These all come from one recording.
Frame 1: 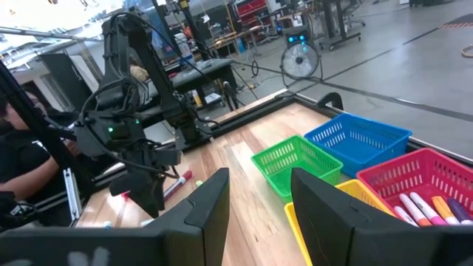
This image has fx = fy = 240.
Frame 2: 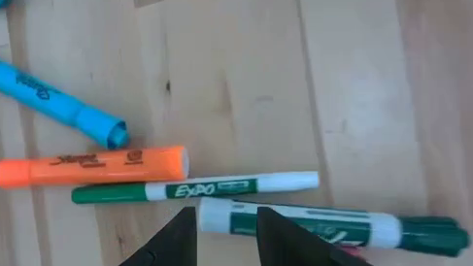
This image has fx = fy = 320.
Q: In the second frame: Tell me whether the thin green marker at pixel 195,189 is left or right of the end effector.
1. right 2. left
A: 2
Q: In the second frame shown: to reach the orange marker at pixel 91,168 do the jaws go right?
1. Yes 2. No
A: 2
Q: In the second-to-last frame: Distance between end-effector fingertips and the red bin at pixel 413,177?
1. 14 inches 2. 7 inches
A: 1
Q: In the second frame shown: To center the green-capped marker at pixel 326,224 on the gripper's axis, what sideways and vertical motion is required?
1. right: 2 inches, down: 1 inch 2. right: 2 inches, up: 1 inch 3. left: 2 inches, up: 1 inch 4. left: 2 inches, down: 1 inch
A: 1
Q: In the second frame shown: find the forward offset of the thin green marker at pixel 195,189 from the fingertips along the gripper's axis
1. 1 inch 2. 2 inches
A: 2
